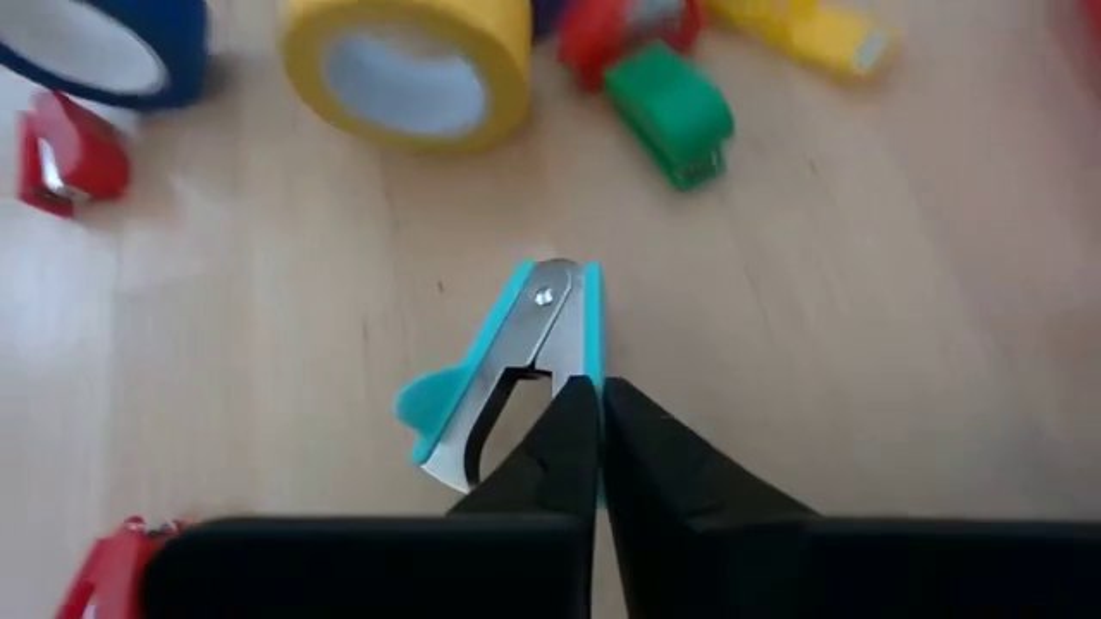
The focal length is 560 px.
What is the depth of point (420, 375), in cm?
15.0
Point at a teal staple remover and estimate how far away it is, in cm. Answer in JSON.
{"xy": [541, 336], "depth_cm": 12.1}
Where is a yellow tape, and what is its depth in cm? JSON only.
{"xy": [441, 100], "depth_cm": 14.8}
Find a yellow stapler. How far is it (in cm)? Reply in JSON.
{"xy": [828, 35], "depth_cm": 15.0}
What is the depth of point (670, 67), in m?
0.143
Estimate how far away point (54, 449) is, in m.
0.165
